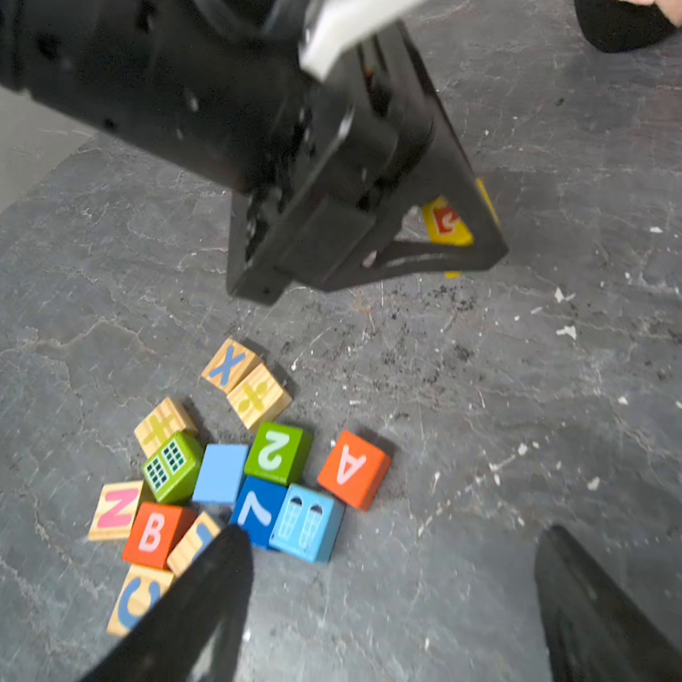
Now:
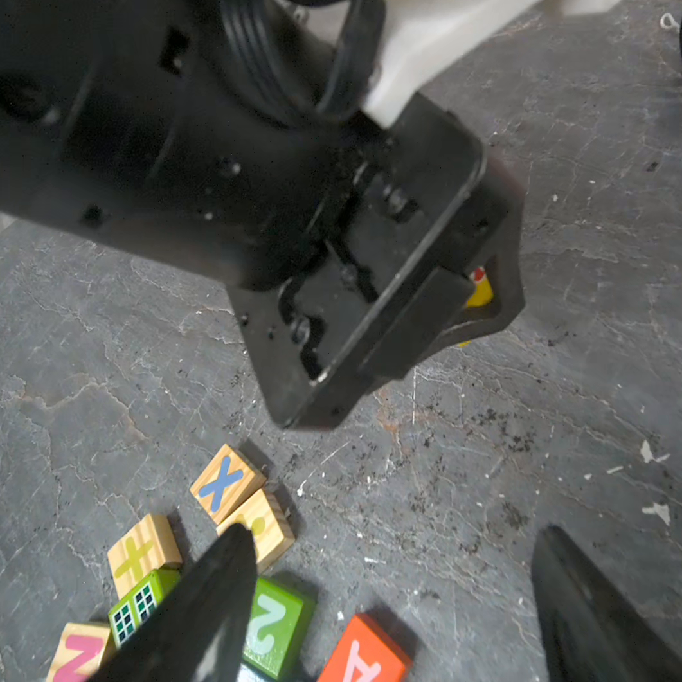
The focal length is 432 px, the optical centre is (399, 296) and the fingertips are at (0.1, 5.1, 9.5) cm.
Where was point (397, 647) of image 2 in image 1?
[378, 446]
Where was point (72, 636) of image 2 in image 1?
[110, 492]
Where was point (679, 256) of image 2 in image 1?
[581, 161]
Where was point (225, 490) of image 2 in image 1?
[232, 369]
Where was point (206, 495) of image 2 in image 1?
[215, 376]
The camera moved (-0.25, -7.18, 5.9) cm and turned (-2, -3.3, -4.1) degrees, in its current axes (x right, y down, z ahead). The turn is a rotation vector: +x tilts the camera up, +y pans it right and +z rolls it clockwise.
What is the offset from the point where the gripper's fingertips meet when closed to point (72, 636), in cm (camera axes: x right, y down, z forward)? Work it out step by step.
Same point in image 1: (110, 492)
Lens distortion: small
With the camera's turn undone = (110, 492) rotated by (2, 3.3, 4.1) degrees = (136, 448)
Parallax in y = 448 - 636 = -188 px
Pixels from centre = 448 - 296 = 152 px
Depth = (focal length · move down - pixels from centre · move ahead) / parallax = (432 · (-7.18) - 152 · 5.9) / (-188) = (-3101.76 - 896.8) / (-188) = -3998.56 / (-188) = 21.3 cm
Right of the camera ≈ -16.1 cm
Down from the camera ≈ 15.7 cm
Offset = (right, down, depth) - fingertips = (-16.1, 15.7, 21.3) - (0.1, 5.1, 9.5) = (-16.2, 10.6, 11.8) cm
Would the fingertips close on that exact spot? no
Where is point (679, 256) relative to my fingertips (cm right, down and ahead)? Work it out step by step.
Same point in image 1: (581, 161)
Lens distortion: small, but non-square pixels can throw off triangulation
Depth by eye ≈ 25.1 cm
Right of the camera = (x - centre x) · depth / focal length = (679 - 399) · 25.1 / 432 = 16.3 cm
Down from the camera = (y - centre y) · depth / focal length = (256 - 296) · 25.1 / 432 = -2.3 cm
Offset = (right, down, depth) - fingertips = (16.3, -2.3, 25.1) - (0.1, 5.1, 9.5) = (16.2, -7.4, 15.6) cm
Would the fingertips close on that exact spot? no
